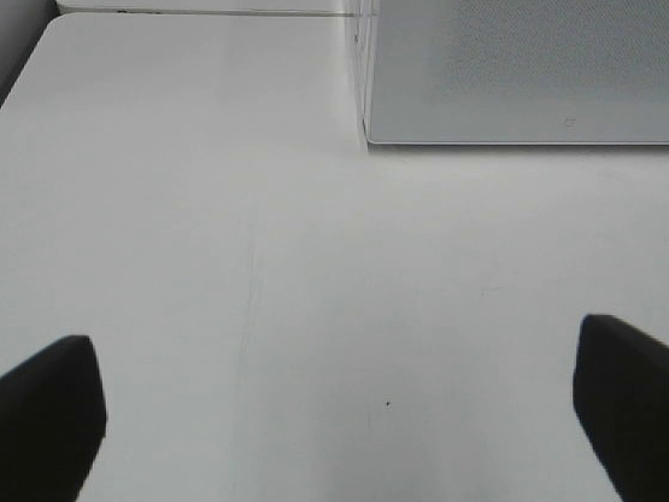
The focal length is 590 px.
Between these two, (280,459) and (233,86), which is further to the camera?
(233,86)

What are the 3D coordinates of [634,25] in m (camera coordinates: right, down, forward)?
(0.196, -0.147, 0.383)

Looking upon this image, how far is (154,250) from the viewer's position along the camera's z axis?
0.418 metres

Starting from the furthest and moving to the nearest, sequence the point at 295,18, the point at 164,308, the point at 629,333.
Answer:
the point at 295,18, the point at 164,308, the point at 629,333

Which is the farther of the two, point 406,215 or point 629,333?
point 406,215

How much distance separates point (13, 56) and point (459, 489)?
58.1 cm

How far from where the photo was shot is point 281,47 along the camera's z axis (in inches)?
22.66

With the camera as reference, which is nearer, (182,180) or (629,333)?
(629,333)

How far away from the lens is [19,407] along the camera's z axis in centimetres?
9.4

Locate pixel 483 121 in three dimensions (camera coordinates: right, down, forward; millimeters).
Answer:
(113, -98, 446)

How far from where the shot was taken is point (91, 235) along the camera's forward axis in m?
0.428

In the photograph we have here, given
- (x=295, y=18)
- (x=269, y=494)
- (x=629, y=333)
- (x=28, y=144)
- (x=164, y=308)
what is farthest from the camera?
(x=295, y=18)

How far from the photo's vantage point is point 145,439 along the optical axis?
1.096 feet

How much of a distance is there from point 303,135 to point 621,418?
0.413m

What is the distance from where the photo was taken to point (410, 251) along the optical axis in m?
0.413

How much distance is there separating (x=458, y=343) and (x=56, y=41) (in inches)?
19.56

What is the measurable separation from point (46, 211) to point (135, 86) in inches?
6.24

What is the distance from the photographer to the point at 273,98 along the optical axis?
52.6cm

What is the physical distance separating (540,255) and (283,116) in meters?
0.243

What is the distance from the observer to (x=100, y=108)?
1.713 ft

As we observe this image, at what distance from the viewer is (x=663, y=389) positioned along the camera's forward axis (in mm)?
94

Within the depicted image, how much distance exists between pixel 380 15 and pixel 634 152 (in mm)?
234

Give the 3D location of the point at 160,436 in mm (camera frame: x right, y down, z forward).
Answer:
(-95, 101, 335)
